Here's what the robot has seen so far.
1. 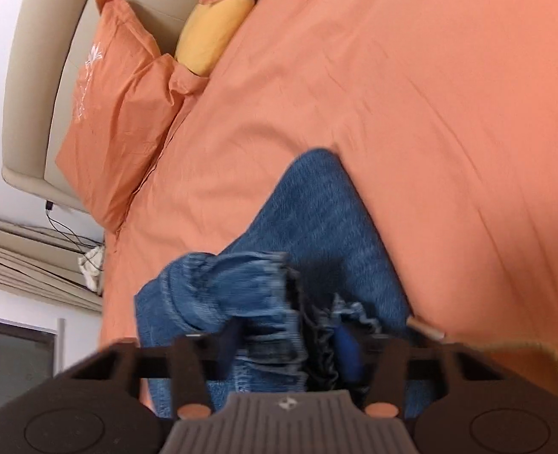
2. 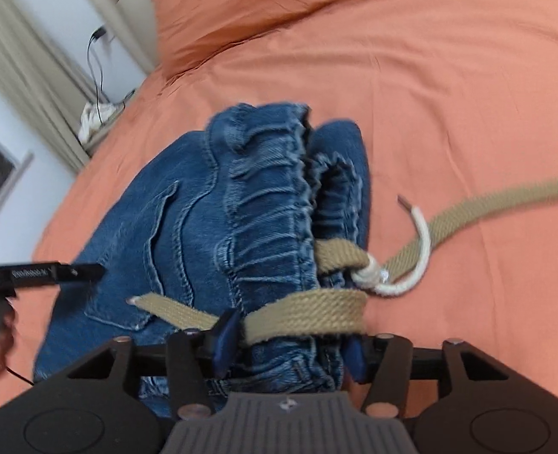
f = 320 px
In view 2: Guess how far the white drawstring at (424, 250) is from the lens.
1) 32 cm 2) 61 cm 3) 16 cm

3

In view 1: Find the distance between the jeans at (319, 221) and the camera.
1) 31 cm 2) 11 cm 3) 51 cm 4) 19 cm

4

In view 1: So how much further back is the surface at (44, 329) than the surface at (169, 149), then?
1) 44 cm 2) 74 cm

2

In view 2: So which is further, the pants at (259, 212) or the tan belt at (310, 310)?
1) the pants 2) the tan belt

1

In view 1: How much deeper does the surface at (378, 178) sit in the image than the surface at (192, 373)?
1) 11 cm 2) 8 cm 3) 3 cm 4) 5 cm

1

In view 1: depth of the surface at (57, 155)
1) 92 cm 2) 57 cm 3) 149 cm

1

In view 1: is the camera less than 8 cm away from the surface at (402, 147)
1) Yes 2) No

2

